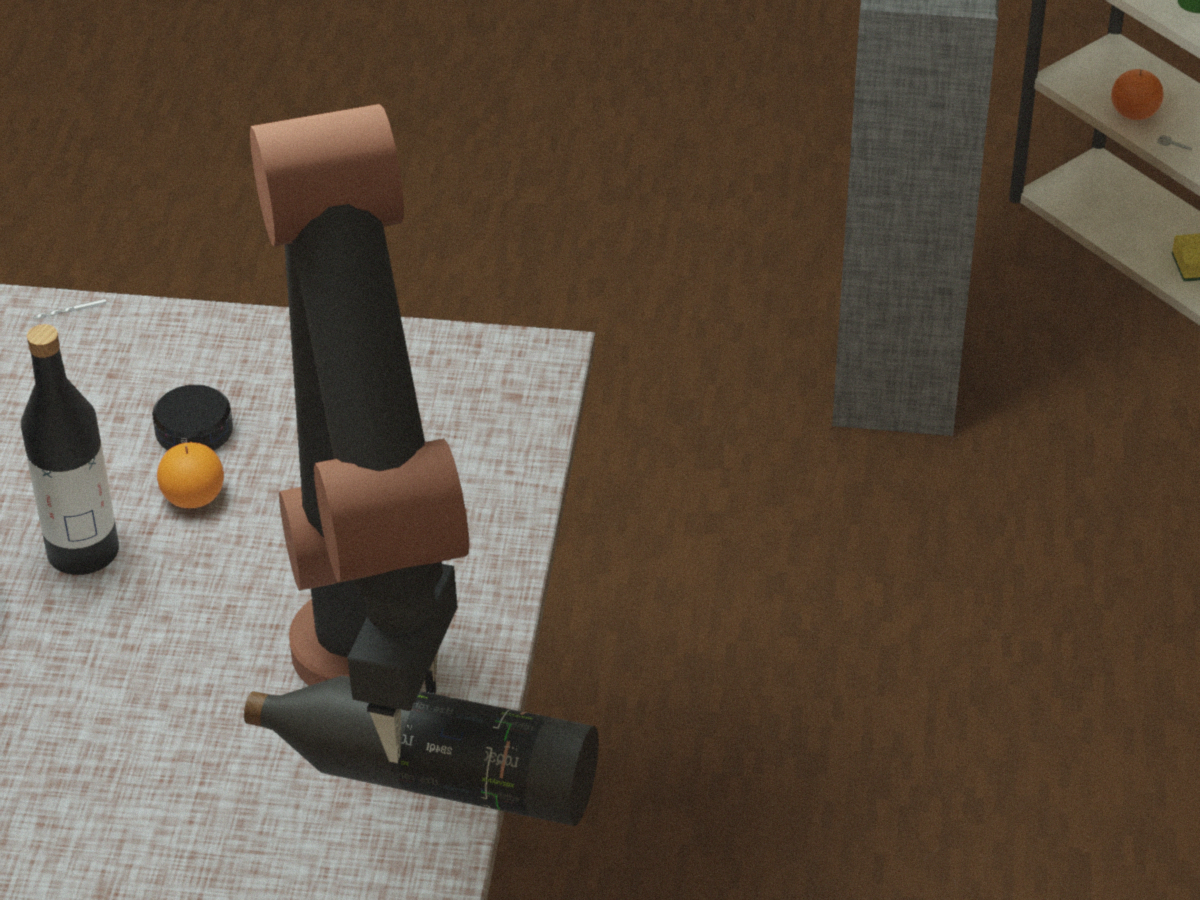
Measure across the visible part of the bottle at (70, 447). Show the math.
Physical size ≈ 7.4 cm
Edges: (26, 456), (100, 442)
Size in pixels = sqrt((100 - 26)^2 + (456 - 442)^2) = 75 px
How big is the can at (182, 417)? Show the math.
Physical size ≈ 8.5 cm
Edges: (152, 417), (231, 417)
Size in pixels = 231 - 152 = 79 px
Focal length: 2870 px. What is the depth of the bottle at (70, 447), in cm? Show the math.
Depth = focal length * physical size / size in pixels = 2870 * 7.4 / 75 = 283.2 cm
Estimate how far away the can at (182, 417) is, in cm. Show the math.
Depth = focal length * physical size / size in pixels = 2870 * 8.5 / 79 = 308.8 cm
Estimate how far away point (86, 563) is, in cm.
297.5
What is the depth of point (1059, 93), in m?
4.427
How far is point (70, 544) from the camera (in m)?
2.953
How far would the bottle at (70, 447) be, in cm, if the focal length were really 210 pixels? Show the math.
Depth = focal length * physical size / size in pixels = 210 * 7.4 / 75 = 20.7 cm
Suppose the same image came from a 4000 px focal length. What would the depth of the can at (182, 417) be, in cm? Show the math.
Depth = focal length * physical size / size in pixels = 4000 * 8.5 / 79 = 430.4 cm
